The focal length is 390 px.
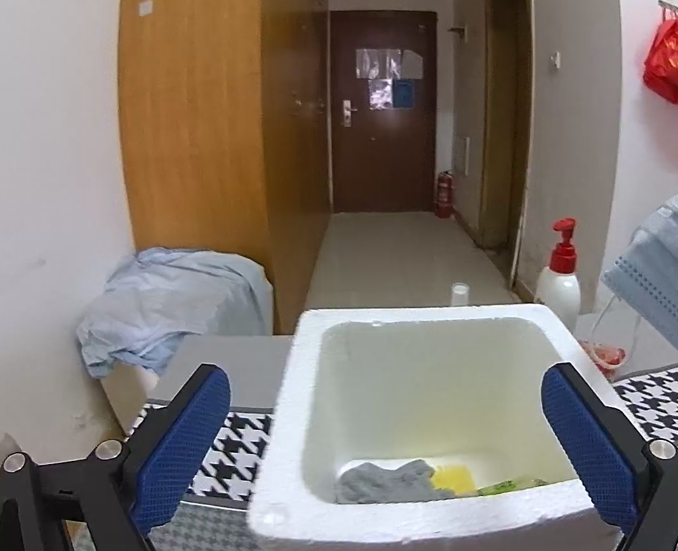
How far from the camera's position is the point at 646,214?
1163 millimetres

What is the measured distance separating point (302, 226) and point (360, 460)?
1947 millimetres

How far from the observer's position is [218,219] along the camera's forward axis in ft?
4.583

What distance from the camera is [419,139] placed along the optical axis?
11.876 ft

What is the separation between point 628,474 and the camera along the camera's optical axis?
0.057m

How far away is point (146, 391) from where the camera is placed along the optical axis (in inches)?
41.33

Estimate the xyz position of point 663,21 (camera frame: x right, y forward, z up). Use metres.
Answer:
(1.188, 0.841, 0.951)

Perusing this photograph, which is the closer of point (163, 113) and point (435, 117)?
point (163, 113)

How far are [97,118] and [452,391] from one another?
1410 millimetres

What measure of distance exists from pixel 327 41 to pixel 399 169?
147.9 centimetres

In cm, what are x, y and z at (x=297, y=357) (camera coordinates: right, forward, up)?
(-2.5, 22.6, -4.8)

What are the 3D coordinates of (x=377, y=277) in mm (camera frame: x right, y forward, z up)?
(246, 2507, -11)

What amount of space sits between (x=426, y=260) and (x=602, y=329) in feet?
7.393

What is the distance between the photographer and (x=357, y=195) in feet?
12.727

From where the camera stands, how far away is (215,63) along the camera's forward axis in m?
1.161

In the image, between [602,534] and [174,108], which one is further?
[174,108]

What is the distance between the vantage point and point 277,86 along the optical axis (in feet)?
4.711

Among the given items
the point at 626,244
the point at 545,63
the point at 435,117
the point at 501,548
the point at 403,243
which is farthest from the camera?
the point at 435,117

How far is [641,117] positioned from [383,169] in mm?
2860

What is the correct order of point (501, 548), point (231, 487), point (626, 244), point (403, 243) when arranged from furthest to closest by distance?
point (403, 243), point (626, 244), point (231, 487), point (501, 548)

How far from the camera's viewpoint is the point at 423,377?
274 mm

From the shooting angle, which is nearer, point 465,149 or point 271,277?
point 271,277

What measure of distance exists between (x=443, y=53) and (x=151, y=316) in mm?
3489
